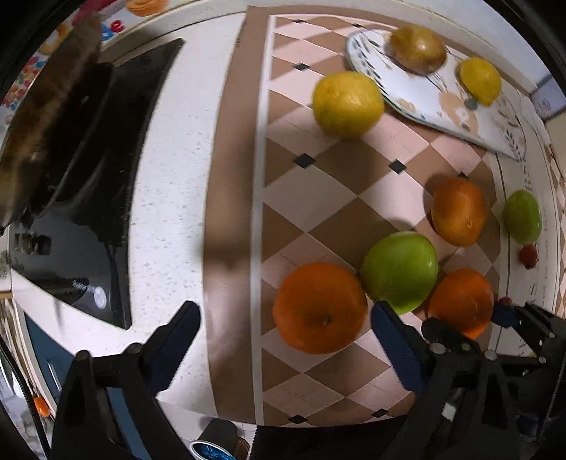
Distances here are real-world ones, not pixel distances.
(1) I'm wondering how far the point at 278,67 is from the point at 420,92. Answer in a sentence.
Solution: The vector from the point at 420,92 to the point at 278,67 has a length of 6.2 inches.
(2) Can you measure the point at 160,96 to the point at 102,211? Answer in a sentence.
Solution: As the crow flies, the point at 160,96 to the point at 102,211 is 6.1 inches.
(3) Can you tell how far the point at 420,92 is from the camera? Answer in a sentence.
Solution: The point at 420,92 has a depth from the camera of 6.3 inches.
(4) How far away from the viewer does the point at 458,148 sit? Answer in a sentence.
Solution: Measured from the camera, the point at 458,148 is 6.4 inches away.
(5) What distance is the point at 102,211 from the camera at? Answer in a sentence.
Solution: The estimated depth of the point at 102,211 from the camera is 7.1 inches.
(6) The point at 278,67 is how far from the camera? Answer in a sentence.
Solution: In camera coordinates, the point at 278,67 has a depth of 7.1 inches.
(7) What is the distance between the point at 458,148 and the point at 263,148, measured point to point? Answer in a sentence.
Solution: The actual distance between the point at 458,148 and the point at 263,148 is close to 8.1 inches.
